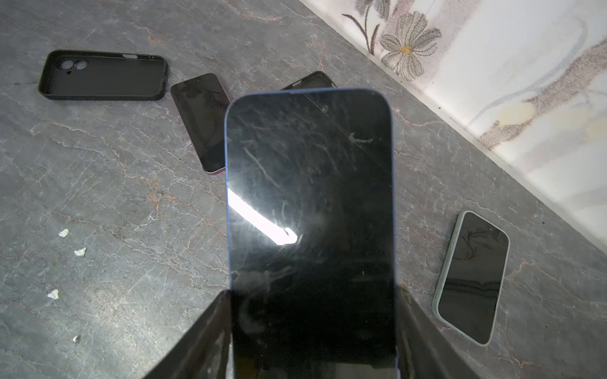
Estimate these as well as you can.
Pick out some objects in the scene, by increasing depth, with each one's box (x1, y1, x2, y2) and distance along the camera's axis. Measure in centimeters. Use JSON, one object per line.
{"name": "smartphone in light case", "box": [432, 211, 510, 346], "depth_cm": 27.1}
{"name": "black phone case", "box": [39, 50, 168, 100], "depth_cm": 30.2}
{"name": "pink smartphone", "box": [170, 73, 230, 175], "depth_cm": 31.3}
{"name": "black phone case", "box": [282, 71, 337, 90], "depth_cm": 36.6}

